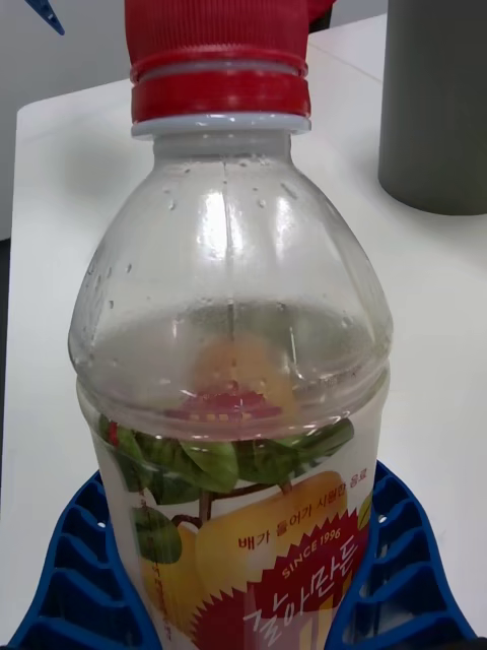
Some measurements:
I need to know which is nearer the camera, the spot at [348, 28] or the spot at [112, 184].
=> the spot at [112, 184]
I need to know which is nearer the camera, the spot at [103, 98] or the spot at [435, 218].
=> the spot at [435, 218]
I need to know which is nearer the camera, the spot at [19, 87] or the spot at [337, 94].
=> the spot at [337, 94]
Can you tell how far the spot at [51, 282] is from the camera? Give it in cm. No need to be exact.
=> about 40 cm
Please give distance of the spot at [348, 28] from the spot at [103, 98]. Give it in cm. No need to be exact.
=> about 54 cm
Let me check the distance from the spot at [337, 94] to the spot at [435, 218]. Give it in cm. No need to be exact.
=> about 34 cm
